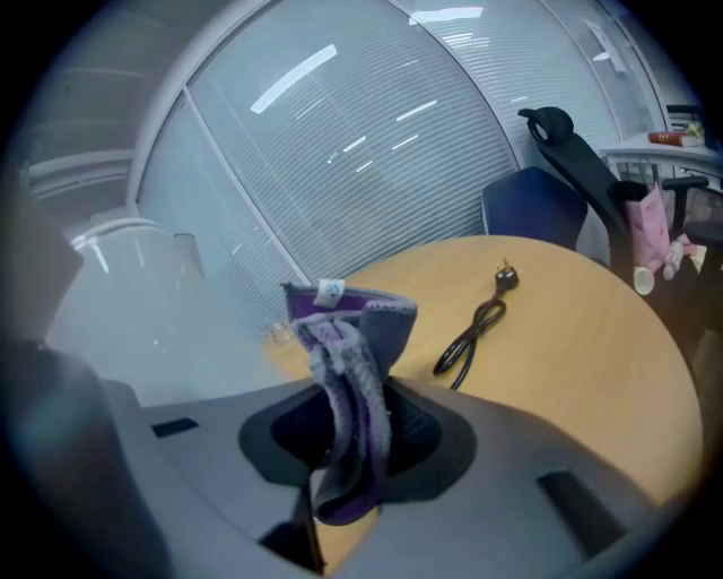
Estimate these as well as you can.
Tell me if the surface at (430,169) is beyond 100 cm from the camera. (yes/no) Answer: no
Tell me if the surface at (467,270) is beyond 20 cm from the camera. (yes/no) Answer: yes
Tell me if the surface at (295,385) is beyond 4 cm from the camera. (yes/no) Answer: yes
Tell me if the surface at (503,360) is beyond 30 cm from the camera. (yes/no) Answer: no
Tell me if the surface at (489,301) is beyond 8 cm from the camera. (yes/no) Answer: yes
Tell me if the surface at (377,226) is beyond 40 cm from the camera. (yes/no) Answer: yes
